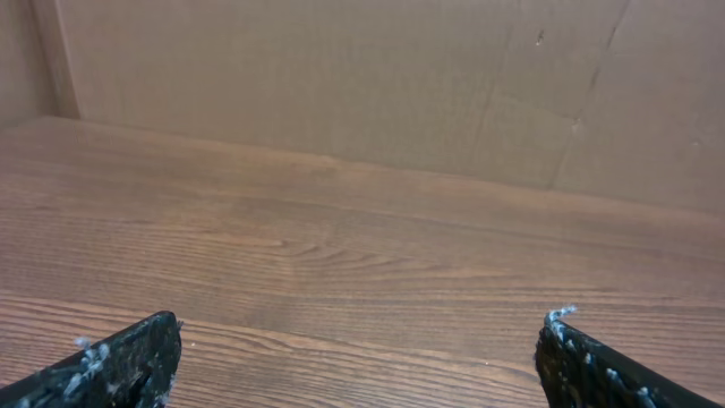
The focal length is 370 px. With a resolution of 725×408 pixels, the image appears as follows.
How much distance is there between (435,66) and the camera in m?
0.551

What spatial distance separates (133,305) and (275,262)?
0.127 meters

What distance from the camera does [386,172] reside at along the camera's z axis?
597 millimetres

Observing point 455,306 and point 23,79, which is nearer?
point 455,306

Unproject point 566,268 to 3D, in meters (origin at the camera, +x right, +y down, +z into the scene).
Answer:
(0.238, 0.074, 0.429)

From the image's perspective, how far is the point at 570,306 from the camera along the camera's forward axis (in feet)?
1.216

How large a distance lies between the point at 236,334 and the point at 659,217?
2.132 feet

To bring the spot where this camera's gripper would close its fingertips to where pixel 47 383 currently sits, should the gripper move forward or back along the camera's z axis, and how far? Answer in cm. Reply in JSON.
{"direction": "back", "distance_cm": 3.6}

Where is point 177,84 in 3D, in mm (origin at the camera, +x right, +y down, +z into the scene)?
(-302, -194, 591)

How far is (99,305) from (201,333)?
0.092m

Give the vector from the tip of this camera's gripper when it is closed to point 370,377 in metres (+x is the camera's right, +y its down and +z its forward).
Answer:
(0.006, 0.096, 0.179)

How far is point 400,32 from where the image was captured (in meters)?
0.532

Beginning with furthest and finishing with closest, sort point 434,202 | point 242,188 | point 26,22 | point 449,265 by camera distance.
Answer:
point 26,22, point 434,202, point 242,188, point 449,265

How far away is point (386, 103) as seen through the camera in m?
0.582

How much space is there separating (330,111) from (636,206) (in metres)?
0.530

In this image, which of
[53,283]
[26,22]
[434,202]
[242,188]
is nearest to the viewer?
[53,283]

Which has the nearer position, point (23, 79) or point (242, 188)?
point (242, 188)

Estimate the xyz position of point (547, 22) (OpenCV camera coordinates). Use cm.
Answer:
(25.8, -25.6, 51.3)

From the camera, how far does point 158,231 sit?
392 millimetres

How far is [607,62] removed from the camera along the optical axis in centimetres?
53.3

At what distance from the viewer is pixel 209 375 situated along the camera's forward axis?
0.259 meters

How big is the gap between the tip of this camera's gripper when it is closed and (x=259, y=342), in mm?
222

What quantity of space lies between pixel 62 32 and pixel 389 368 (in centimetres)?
69.0

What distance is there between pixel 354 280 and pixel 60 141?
0.513 metres

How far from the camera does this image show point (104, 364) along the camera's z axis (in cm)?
6.8

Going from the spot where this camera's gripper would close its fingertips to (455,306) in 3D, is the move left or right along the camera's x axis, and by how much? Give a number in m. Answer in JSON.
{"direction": "right", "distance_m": 0.089}
